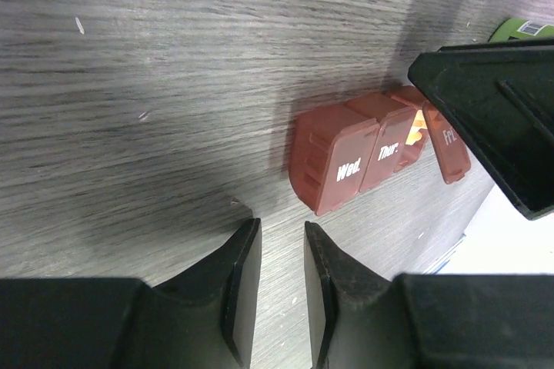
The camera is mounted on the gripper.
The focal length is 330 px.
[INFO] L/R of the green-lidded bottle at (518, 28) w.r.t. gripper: right
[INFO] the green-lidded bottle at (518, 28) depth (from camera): 21 centimetres
